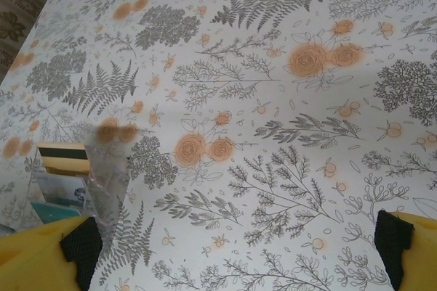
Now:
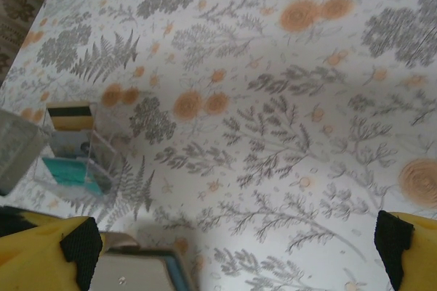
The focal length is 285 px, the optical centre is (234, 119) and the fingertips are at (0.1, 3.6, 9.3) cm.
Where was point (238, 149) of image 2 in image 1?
[246, 202]
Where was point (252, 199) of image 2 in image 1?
[261, 259]
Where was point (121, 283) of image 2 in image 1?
out of view
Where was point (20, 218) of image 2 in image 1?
out of view
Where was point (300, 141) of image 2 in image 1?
[312, 198]
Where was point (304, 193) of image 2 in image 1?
[317, 256]
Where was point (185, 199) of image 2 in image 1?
[188, 253]
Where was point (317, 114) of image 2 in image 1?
[329, 169]
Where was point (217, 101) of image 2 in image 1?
[222, 146]
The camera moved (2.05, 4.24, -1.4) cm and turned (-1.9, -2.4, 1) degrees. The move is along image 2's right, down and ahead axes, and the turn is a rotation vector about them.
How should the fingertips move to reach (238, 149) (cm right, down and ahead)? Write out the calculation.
Match in image 1: (246, 202)
Lens distortion: small
With the camera's turn undone = (246, 202) rotated by (1.9, 2.4, -1) degrees = (259, 192)
Parallax in y = 192 - 149 = 43 px
Pixels from centre = 192 - 119 = 73 px
Depth = (focal length · move down - pixels from centre · move ahead) / parallax = (285 · 4.24 - 73 · (-1.4)) / 43 = (1208.4 - (-102.2)) / 43 = 1310.6 / 43 = 30.5 cm
Right of the camera = (x - centre x) · depth / focal length = (238 - 234) · 30.5 / 285 = 0.4 cm
Down from the camera = (y - centre y) · depth / focal length = (149 - 119) · 30.5 / 285 = 3.2 cm
Offset = (right, down, depth) - fingertips = (0.4, 3.2, 30.5) - (0.1, 3.6, 9.3) = (0.3, -0.4, 21.2) cm
Is that point where the fingertips would close? no
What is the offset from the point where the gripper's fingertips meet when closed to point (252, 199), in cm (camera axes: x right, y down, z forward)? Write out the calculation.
Match in image 1: (261, 259)
Lens distortion: small
With the camera's turn undone = (261, 259) rotated by (1.9, 2.4, -1) degrees = (275, 248)
Parallax in y = 248 - 199 = 49 px
Pixels from centre = 248 - 119 = 129 px
Depth = (focal length · move down - pixels from centre · move ahead) / parallax = (285 · 4.24 - 129 · (-1.4)) / 49 = (1208.4 - (-180.6)) / 49 = 1389 / 49 = 28.3 cm
Right of the camera ≈ 1.9 cm
Down from the camera ≈ 8.1 cm
Offset = (right, down, depth) - fingertips = (1.9, 8.1, 28.3) - (0.1, 3.6, 9.3) = (1.8, 4.5, 19.0) cm
Is that point where the fingertips would close? no
